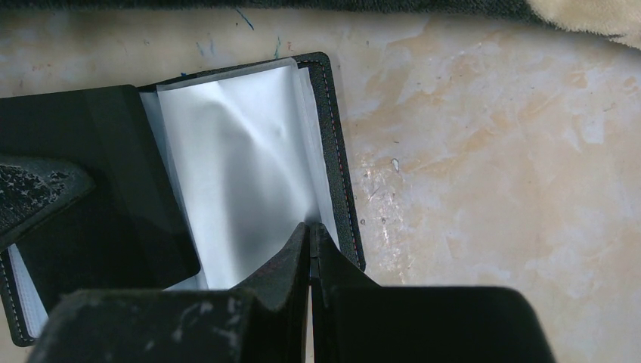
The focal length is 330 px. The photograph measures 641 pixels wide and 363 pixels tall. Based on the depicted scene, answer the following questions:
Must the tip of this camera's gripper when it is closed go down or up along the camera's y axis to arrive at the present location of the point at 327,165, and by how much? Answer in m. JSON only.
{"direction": "up", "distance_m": 0.028}

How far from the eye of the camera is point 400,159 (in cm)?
15.8

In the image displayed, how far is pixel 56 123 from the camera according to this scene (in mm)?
125

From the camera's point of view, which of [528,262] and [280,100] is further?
[528,262]

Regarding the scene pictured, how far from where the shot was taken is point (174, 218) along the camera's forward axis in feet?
0.467

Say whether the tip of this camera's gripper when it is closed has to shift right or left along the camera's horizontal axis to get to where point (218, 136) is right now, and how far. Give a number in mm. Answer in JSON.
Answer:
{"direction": "left", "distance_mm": 40}

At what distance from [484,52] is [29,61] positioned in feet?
0.690

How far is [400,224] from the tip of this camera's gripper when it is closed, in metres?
0.044

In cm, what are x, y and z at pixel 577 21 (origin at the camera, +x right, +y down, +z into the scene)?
(10.5, -6.6, 13.2)

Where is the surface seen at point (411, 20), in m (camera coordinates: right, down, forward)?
(0.044, -0.078, 0.156)

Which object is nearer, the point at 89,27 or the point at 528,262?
the point at 89,27

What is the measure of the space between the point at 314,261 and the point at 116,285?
9.1 centimetres

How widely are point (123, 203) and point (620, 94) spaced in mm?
244

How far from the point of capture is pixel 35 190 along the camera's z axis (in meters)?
0.108

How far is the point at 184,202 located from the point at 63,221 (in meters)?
0.044

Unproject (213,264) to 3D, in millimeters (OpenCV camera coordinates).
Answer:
(-49, 36, 147)

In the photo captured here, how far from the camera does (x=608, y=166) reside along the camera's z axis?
0.167 meters

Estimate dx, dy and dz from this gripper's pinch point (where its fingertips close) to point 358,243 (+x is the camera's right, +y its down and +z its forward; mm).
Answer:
(22, 8, 8)

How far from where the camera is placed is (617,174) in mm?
167

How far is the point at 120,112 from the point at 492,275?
7.41 inches

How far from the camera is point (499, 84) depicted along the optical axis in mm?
161

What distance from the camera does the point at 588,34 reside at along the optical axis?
0.163 metres

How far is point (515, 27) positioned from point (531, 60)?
18mm

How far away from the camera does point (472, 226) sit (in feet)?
0.533
